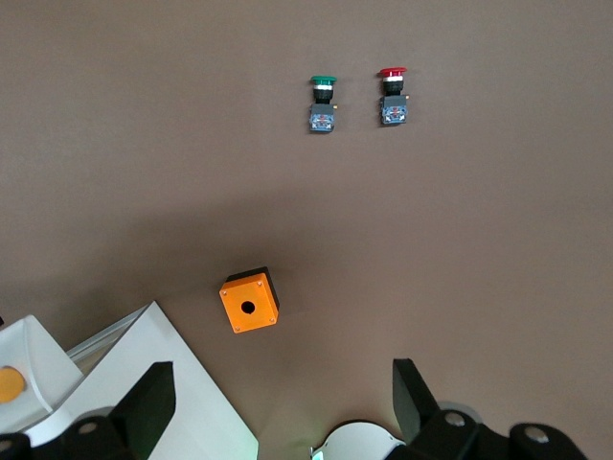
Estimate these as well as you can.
Q: Please report the distance between the lens and point (x=524, y=124).
[A] 39 inches
[B] 116 inches
[C] 22 inches
[D] 67 inches
A: C
Q: what is distance of point (x=331, y=287) to the camera
[A] 25 inches
[B] 12 inches
[C] 3 inches
[D] 6 inches
A: A
Q: Checking: how far is point (x=239, y=59) from my camera right now?
[A] 11 inches
[B] 22 inches
A: B
Q: What's the distance to point (x=504, y=134) from the camera position?
[A] 36 inches
[B] 22 inches
[C] 9 inches
[D] 14 inches
A: B
Q: Let me know the depth of point (x=314, y=413).
[A] 28 inches
[B] 46 inches
A: A
Q: Distance of point (x=5, y=162) from the lens?
[A] 43 inches
[B] 24 inches
A: B
Q: Tell me the distance from the camera to point (x=301, y=305).
[A] 54 inches
[B] 26 inches
A: B
